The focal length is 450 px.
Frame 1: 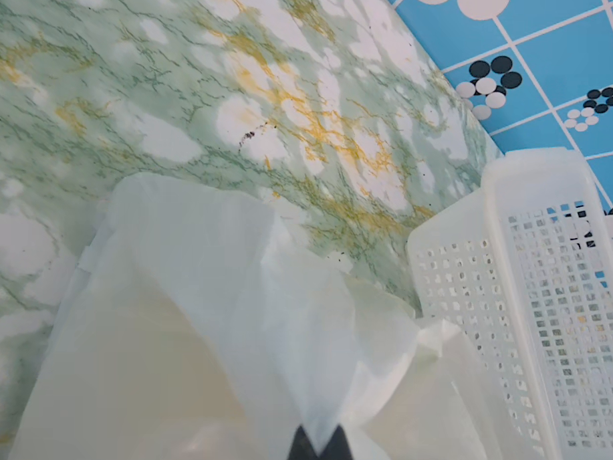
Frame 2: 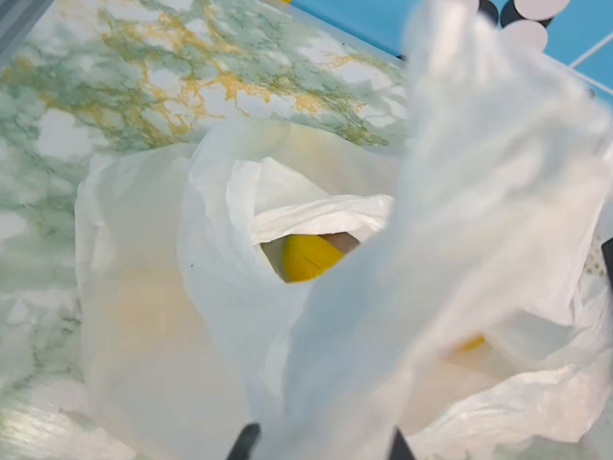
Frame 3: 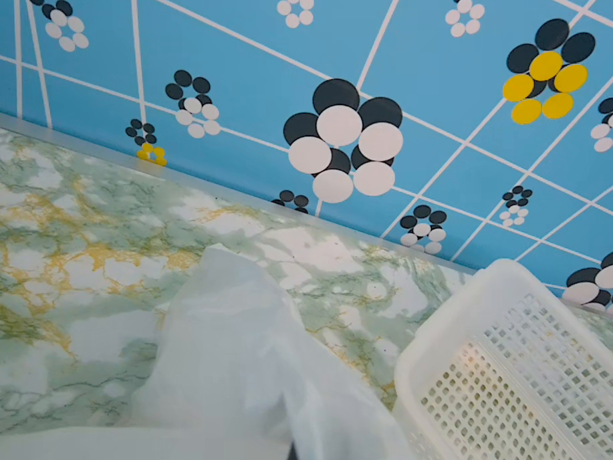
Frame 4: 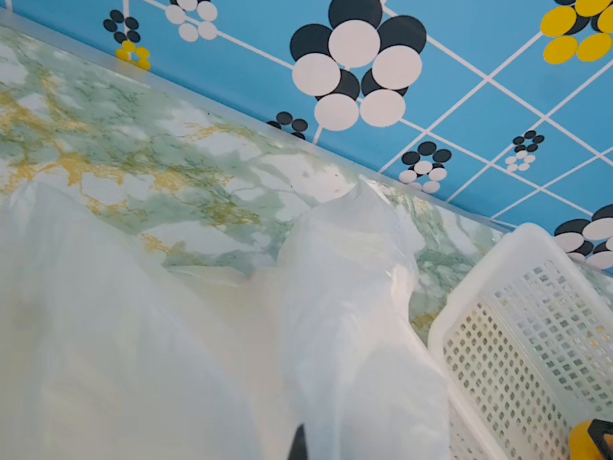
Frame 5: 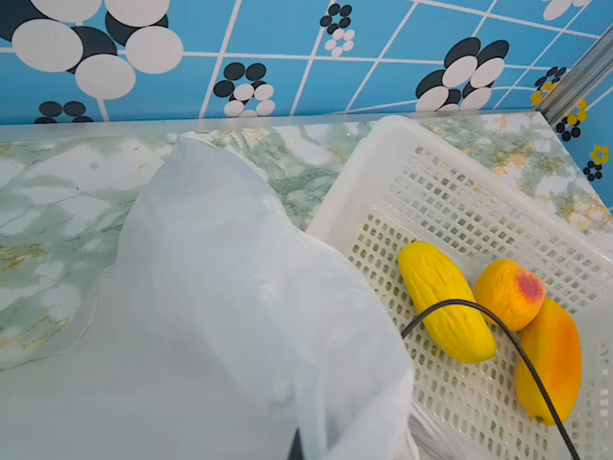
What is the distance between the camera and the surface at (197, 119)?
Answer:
About 53.6 cm.
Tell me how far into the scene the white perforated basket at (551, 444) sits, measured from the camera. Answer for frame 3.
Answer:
Looks like 53.1 cm.
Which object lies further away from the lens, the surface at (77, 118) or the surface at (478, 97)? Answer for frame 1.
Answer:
The surface at (478, 97) is more distant.
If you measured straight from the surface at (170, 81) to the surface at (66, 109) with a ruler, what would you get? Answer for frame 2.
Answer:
9.2 cm
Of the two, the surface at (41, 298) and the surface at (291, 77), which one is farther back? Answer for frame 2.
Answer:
It would be the surface at (291, 77).
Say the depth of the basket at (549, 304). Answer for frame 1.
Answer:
Depth: 52.0 cm.
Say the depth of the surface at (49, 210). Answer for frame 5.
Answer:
40.7 cm from the camera.
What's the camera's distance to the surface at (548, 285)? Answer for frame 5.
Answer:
That's 51.1 cm.
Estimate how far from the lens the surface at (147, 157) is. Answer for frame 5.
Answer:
46.5 cm, roughly.
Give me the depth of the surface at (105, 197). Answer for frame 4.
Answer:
Somewhere near 40.0 cm.
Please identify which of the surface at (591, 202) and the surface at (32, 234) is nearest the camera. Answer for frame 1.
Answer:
The surface at (32, 234).
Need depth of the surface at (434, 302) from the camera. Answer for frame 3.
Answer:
It's about 60.2 cm away.
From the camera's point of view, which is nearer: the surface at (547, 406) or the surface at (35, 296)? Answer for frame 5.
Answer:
The surface at (35, 296) is closer.
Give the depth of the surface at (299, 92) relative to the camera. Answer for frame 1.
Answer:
Close to 35.1 cm.
